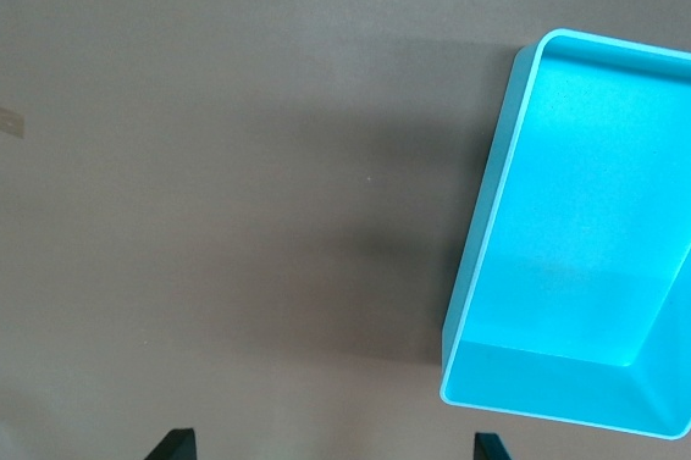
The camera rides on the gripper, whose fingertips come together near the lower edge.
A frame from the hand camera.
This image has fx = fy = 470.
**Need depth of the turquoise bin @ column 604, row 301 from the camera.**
roughly 49.9 cm

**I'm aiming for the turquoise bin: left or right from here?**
right

